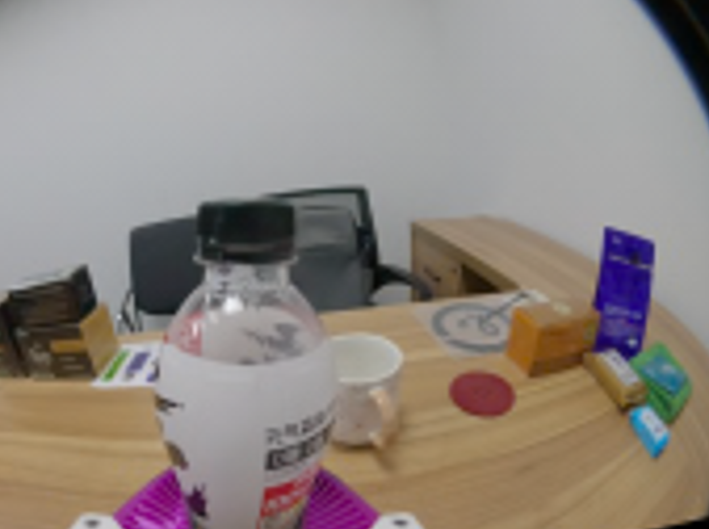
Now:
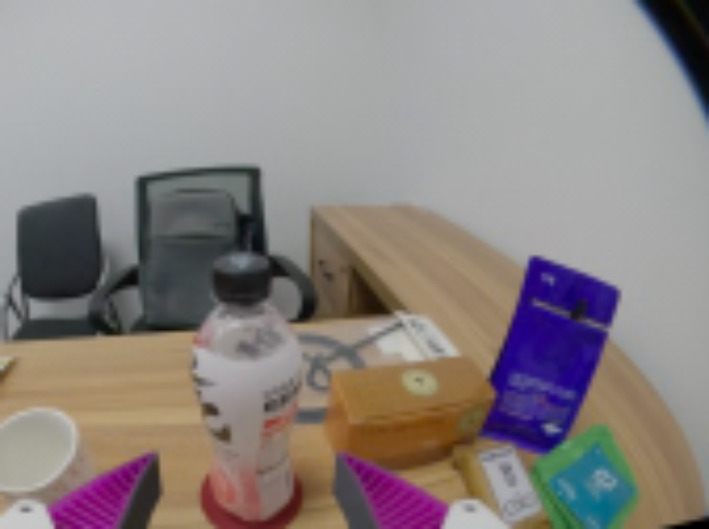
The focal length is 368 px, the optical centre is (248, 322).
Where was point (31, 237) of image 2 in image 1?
[144, 255]
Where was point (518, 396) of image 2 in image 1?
[610, 321]
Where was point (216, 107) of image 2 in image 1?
[311, 134]
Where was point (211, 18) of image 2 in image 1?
[297, 51]
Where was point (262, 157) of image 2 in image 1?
[356, 179]
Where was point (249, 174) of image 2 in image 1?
[356, 193]
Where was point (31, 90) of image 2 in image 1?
[129, 116]
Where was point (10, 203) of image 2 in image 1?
[114, 225]
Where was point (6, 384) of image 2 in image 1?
hidden
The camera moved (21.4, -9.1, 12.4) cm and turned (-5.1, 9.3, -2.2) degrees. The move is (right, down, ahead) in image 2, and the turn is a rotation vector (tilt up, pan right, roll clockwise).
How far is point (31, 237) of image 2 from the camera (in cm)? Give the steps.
In image 1: (144, 255)
Lens distortion: too large to triangulate
Depth ≈ 123.1 cm
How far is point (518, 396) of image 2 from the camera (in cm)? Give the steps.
In image 1: (610, 321)
Lens distortion: too large to triangulate
Depth ≈ 29.6 cm
